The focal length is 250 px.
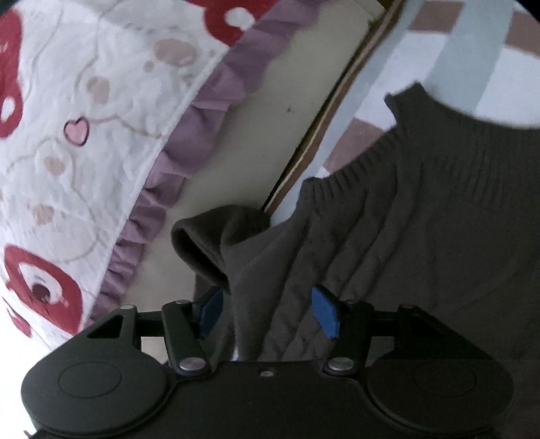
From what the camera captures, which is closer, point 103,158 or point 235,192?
point 103,158

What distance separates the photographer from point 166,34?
0.185 meters

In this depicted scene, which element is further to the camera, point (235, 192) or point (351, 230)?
point (235, 192)

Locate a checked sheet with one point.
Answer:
(381,78)

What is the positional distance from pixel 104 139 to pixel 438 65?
0.343 m

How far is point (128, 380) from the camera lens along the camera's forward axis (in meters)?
0.047

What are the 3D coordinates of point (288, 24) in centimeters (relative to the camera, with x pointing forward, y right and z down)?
(21.2, 2.6, -23.8)

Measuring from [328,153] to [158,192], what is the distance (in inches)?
8.29

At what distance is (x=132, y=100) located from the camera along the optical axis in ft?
0.707

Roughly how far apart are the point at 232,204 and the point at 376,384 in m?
0.319

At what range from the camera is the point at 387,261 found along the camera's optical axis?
6.23 inches

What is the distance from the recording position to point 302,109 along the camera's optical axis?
29.0 cm

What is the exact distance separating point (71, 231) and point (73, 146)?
13.5 cm

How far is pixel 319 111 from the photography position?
0.293 m

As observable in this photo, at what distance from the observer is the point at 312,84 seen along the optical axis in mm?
272

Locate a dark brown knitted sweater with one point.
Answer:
(422, 209)

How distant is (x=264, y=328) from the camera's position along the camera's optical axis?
0.747 feet

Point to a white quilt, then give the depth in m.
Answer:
[84,135], 0.222 m

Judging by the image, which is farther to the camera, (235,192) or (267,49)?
(235,192)

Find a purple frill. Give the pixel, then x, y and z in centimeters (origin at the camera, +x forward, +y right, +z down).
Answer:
(189, 149), at (27.0, -8.6, -9.8)

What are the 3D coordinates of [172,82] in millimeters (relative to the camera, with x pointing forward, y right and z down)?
(217, -96, -159)
